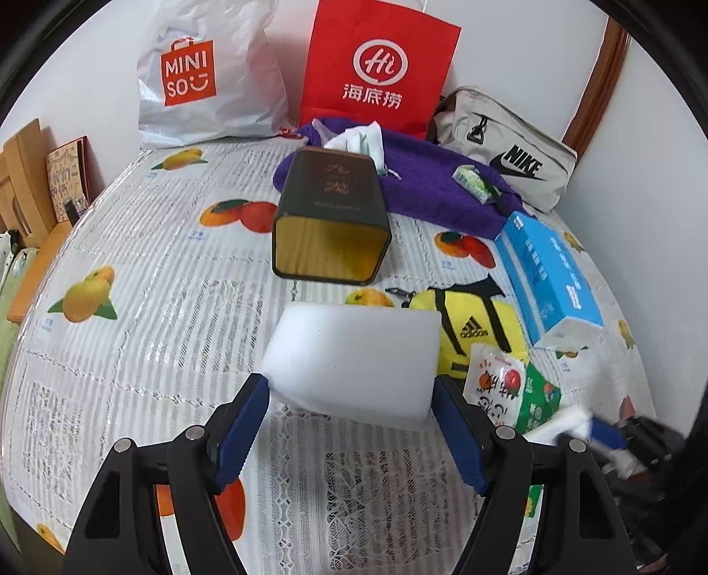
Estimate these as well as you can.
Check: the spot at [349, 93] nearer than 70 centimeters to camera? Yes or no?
yes
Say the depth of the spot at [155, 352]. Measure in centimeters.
14.8 centimeters, roughly.
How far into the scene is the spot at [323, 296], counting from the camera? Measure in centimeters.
Roughly 20.8 centimeters from the viewpoint.
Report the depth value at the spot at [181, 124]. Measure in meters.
0.276 meters or so.
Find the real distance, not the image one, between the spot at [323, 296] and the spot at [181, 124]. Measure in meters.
Around 0.355 meters, point to point.
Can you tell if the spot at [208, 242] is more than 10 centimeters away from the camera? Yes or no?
yes
